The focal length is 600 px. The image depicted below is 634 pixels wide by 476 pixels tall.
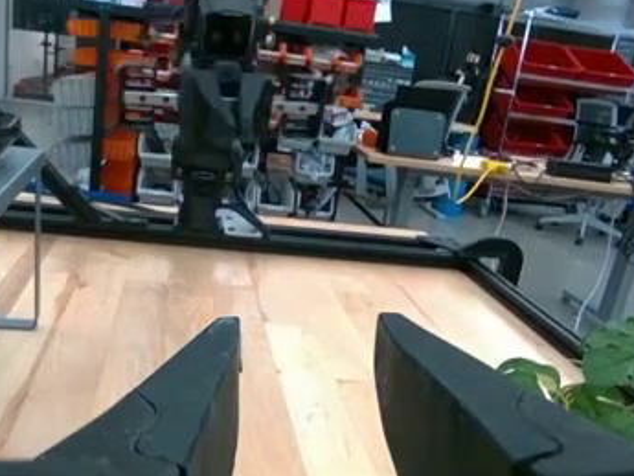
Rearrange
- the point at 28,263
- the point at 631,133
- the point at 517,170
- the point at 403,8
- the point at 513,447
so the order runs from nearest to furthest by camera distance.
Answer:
1. the point at 513,447
2. the point at 28,263
3. the point at 517,170
4. the point at 631,133
5. the point at 403,8

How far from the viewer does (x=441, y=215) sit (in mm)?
3686

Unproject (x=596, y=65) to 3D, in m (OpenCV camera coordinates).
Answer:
(1.643, -1.027, 3.744)

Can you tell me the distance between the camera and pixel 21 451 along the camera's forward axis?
1.130 ft

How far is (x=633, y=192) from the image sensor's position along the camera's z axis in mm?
2631

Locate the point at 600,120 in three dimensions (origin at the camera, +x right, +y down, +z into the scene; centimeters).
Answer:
(161.6, -67.9, 364.2)

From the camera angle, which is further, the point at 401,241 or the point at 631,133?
the point at 631,133

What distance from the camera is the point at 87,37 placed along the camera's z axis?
2.529 metres

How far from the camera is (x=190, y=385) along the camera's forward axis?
0.075m

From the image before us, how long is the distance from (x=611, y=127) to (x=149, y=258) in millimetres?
3358

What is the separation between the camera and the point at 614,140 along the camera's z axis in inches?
130.21

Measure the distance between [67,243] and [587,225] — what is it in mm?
4024

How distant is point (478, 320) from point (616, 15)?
4917mm

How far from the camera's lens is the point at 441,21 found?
453.8 cm

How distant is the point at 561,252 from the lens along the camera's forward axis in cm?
386.1

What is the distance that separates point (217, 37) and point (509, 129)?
3432mm

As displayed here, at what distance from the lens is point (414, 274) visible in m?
0.793

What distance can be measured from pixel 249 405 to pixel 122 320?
0.540 feet

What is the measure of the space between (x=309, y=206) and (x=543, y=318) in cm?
180.6

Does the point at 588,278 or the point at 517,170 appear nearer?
the point at 517,170

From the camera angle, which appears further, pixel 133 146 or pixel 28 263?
pixel 133 146

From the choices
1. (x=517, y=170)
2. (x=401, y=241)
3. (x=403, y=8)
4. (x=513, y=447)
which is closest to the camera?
(x=513, y=447)

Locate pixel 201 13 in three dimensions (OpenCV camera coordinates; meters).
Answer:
(-0.099, -0.191, 0.498)
